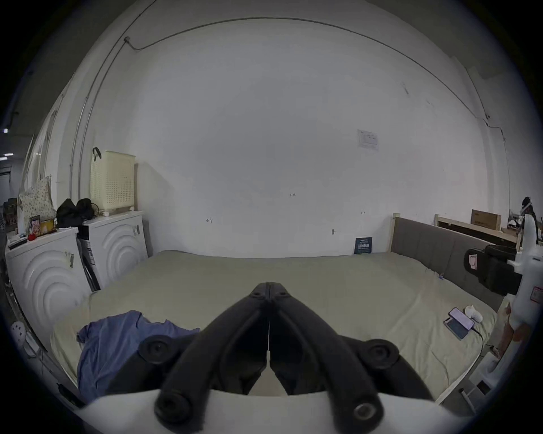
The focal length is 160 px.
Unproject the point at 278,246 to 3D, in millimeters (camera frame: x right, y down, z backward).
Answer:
(52, 219, -1220)

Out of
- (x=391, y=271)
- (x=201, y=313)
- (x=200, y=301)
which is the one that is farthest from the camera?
(x=391, y=271)

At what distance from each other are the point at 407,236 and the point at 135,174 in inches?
95.23

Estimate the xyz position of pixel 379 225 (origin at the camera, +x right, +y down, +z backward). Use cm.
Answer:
(94.8, 7.2, -121.7)

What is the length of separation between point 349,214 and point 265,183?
0.71 meters

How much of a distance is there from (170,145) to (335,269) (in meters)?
1.58

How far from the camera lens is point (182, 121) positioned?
106.3 centimetres

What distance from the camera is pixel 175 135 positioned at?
3.547ft

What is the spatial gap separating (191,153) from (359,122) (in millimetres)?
1422

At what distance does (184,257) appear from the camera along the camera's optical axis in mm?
1074

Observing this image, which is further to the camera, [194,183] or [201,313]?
[194,183]

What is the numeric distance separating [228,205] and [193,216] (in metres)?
0.31

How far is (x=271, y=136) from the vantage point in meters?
1.11

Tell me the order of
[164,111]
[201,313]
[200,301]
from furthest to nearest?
[164,111] → [200,301] → [201,313]

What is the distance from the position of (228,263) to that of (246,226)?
12.28 inches

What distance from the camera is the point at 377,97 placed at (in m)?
1.03

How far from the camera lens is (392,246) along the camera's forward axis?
1.14 meters

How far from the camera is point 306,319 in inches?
2.69

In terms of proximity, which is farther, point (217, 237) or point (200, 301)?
point (217, 237)

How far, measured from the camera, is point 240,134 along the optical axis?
109.9cm

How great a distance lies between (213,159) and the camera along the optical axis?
1.12 m

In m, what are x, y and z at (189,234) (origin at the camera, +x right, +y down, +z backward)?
(-0.674, 0.141, -1.201)

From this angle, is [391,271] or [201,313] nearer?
[201,313]
